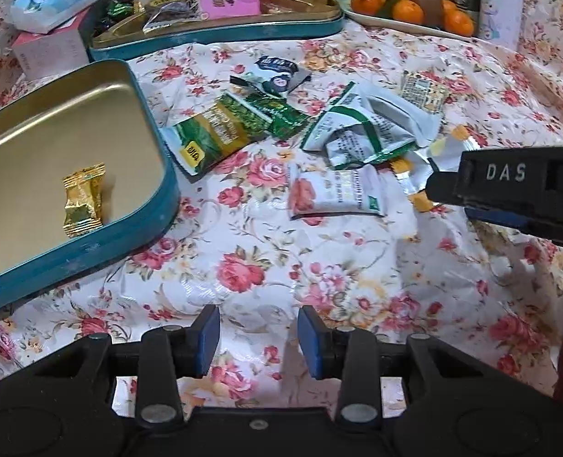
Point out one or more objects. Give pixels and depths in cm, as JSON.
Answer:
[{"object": "open teal tin", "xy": [161, 210], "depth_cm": 18.6}, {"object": "green packet", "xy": [211, 137], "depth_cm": 22.4}, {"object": "gold-wrapped candy", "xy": [83, 201], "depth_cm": 19.5}]

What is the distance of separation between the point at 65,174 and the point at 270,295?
190mm

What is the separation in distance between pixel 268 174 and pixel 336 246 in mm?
69

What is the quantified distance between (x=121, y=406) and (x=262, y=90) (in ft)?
0.82

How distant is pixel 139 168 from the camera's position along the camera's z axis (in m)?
0.23

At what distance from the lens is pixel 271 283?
182 mm

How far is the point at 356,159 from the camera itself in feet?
0.72

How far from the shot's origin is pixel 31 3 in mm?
241

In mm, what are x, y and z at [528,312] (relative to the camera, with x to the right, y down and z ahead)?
(163, 54, 176)

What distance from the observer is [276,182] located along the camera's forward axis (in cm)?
22.2

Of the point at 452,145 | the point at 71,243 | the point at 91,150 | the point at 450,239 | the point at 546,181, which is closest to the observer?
the point at 546,181

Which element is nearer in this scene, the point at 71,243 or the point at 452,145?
the point at 71,243

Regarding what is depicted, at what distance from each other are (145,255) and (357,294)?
0.409ft

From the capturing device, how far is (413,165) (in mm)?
225

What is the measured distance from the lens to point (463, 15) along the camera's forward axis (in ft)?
1.11

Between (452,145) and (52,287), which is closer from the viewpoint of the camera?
(52,287)

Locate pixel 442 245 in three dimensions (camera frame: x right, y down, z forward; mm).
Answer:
(100, 10, 194)

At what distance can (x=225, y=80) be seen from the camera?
29.1 cm
